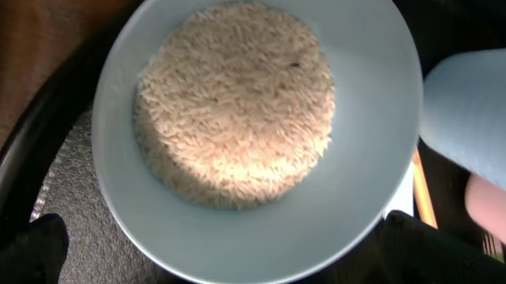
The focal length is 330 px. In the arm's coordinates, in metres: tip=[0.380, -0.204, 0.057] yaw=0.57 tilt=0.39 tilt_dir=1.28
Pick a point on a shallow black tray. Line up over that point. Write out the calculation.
Shallow black tray: at (471, 9)
Where the gripper would land: (189, 170)
Error right in the picture ≈ 0.153 m
Error up in the picture ≈ 0.073 m
Picture right, in the arm's axes = (cos(yaw), sin(yaw)) = (cos(0.57), sin(0.57)) = (0.842, 0.540)
Picture up, in the arm's axes = (-sin(yaw), cos(yaw)) = (-0.540, 0.842)
Move = error right · picture right + error up · picture up = 0.153 · (0.842, 0.540) + 0.073 · (-0.540, 0.842) = (0.089, 0.144) m
Target = tip + move = (0.380, -0.204) + (0.089, 0.144) = (0.469, -0.060) m
Length of the move = √(0.089² + 0.144²) = 0.169 m
Lined up to begin with (within 0.02 m)? 0.169 ≥ 0.02, so no
